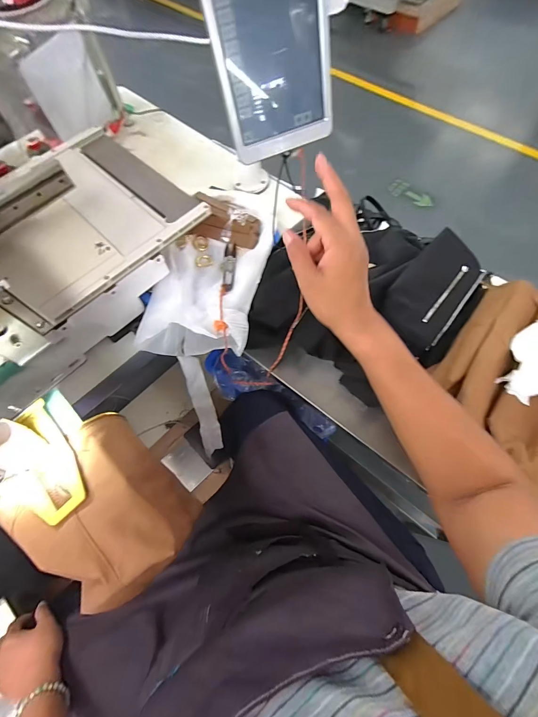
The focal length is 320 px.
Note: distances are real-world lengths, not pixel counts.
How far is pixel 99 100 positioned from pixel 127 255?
0.57 metres

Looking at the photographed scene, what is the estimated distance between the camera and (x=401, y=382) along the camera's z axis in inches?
12.86

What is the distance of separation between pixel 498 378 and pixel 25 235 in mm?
773

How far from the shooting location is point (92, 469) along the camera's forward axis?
0.36 metres

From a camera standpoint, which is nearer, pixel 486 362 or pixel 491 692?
pixel 491 692

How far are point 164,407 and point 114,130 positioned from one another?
0.84 metres

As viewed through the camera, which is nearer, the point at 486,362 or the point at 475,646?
the point at 475,646

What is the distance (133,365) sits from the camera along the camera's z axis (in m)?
0.58

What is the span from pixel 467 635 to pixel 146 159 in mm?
982

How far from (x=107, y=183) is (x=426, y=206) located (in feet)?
5.02

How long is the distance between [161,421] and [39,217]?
0.77 metres

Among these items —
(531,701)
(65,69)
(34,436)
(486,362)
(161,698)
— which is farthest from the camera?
(65,69)

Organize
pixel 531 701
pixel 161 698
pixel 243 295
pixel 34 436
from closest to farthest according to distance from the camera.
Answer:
pixel 531 701 < pixel 161 698 < pixel 34 436 < pixel 243 295

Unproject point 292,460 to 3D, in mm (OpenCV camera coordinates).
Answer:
(43, 185, 576)

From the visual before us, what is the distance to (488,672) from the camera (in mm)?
174

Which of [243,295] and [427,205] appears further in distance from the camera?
[427,205]

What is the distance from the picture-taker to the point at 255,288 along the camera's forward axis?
1.882ft

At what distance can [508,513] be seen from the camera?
0.28m

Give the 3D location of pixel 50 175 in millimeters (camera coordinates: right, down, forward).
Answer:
(-348, -293, 508)

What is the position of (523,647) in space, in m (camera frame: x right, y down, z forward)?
(0.137, 0.156, 0.172)

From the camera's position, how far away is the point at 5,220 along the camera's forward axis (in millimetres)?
488

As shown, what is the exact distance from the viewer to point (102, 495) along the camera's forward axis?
13.58 inches

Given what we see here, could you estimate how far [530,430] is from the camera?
1.429 ft
